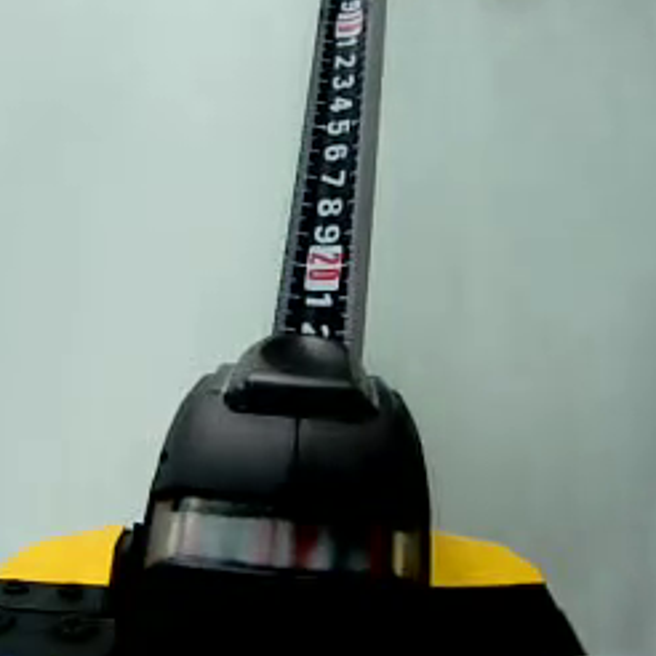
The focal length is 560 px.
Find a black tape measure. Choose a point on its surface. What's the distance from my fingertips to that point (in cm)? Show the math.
Where the fingertips would meet: pixel (309, 545), depth ≈ 11.6 cm
Black tape measure: pixel (326, 257), depth ≈ 16.4 cm
Ahead = object depth - fingertip depth = 16.4 - 11.6 = 4.8 cm
Right of the fingertips ≈ 0.6 cm
Down from the fingertips ≈ -6.6 cm
Distance = √(ahead² + right² + down²) = √(4.8² + 0.6² + (-6.6)²) = 8.2 cm
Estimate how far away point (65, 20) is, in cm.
21.4
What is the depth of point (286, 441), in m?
0.075
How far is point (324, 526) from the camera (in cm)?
6.7
